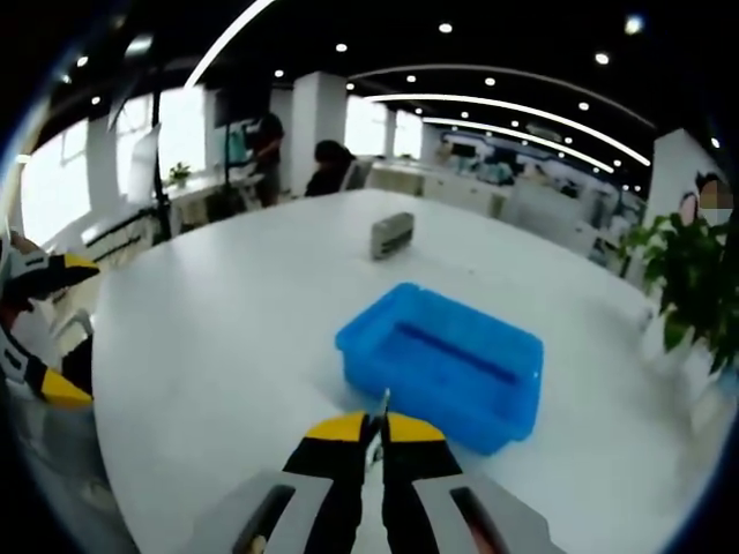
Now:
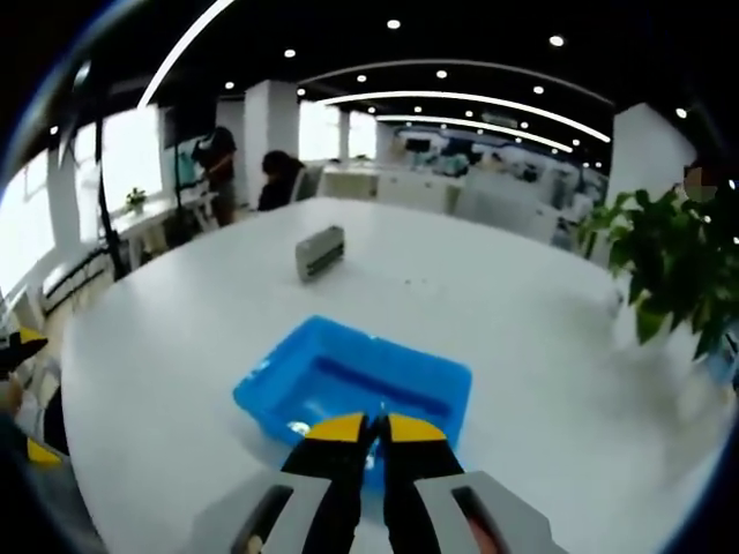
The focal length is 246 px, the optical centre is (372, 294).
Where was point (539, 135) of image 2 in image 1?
[582, 152]
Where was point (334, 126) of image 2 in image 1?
[380, 123]
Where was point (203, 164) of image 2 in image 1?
[251, 146]
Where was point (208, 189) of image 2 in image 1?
[255, 171]
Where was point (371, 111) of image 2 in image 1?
[418, 112]
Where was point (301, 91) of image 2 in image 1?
[351, 86]
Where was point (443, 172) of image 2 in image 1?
[487, 180]
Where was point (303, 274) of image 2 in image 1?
[376, 251]
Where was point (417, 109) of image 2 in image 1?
[464, 114]
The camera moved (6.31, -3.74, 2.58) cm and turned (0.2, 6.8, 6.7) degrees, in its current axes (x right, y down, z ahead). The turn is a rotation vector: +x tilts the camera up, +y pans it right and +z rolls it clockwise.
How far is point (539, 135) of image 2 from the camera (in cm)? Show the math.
Same point in image 1: (582, 152)
Lens distortion: too large to triangulate
Depth by eye ≈ 332.6 cm
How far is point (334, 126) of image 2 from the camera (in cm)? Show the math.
Same point in image 1: (380, 123)
Lens distortion: too large to triangulate
Depth by eye ≈ 467.8 cm
